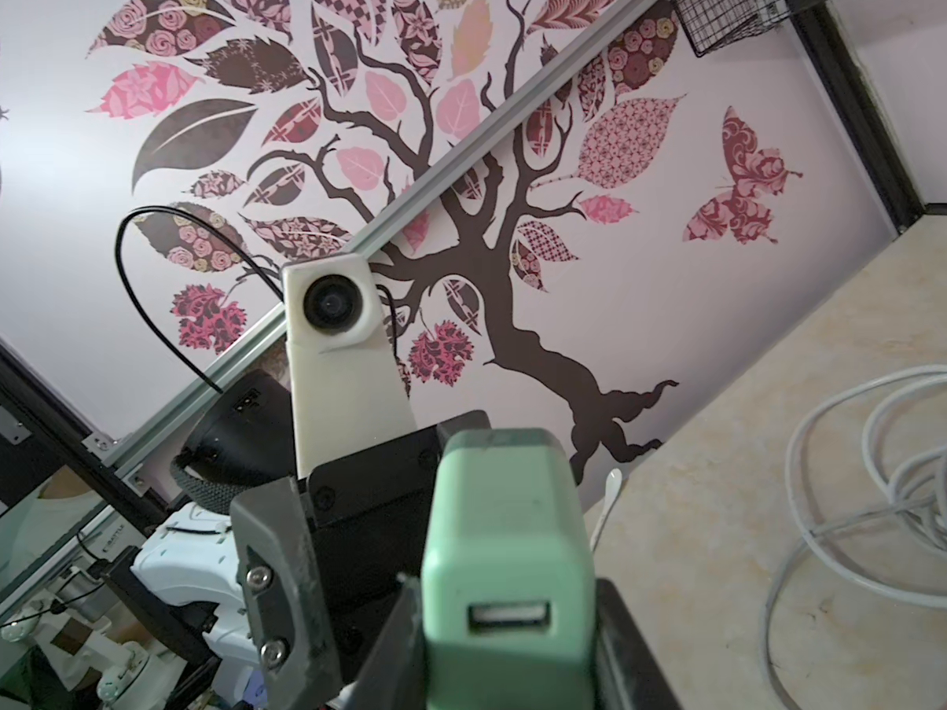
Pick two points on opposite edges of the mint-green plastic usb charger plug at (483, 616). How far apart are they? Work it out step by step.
Physical span ≈ 2.5 cm
Edge pixels: (423, 616), (594, 616)
Apparent span = 594 − 423 = 171 px
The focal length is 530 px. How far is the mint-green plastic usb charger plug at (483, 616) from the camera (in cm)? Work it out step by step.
Distance = focal length × physical span / apparent span = 530 × 2.5 / 171 = 7.7 cm
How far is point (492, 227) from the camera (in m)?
0.69
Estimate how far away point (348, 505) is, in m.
0.19
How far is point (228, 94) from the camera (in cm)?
61.1
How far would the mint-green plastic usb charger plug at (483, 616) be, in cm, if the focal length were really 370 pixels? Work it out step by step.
Distance = focal length × physical span / apparent span = 370 × 2.5 / 171 = 5.4 cm
